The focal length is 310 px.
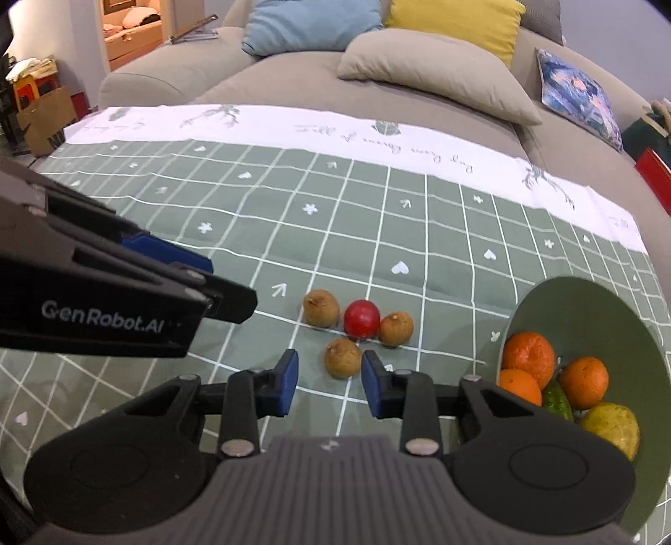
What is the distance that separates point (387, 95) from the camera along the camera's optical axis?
53.4 centimetres

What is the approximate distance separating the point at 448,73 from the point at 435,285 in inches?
20.09

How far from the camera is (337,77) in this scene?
1.894ft

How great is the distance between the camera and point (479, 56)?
0.57 meters

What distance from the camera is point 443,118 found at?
50.2 centimetres

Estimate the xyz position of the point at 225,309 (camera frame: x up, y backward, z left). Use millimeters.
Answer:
(-12, -133, 46)

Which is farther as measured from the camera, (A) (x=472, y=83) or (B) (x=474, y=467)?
(A) (x=472, y=83)

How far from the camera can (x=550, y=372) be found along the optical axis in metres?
0.17

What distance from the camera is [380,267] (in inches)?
10.73

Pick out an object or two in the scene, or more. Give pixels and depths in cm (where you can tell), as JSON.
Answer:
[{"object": "green bowl", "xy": [587, 302], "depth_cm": 18.4}, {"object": "yellow-green fruit", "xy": [616, 425]}, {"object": "red fruit", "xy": [362, 318], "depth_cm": 22.2}]

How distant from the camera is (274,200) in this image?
32.2cm

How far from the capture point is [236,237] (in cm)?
28.5

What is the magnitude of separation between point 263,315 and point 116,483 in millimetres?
204

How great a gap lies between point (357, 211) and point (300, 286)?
110 millimetres

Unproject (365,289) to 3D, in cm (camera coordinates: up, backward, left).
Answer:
(-0.6, -26.0, -2.9)

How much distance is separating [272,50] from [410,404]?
1.02m

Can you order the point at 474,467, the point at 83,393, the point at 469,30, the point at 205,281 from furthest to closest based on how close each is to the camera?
the point at 469,30, the point at 83,393, the point at 205,281, the point at 474,467

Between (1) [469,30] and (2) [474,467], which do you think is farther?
(1) [469,30]
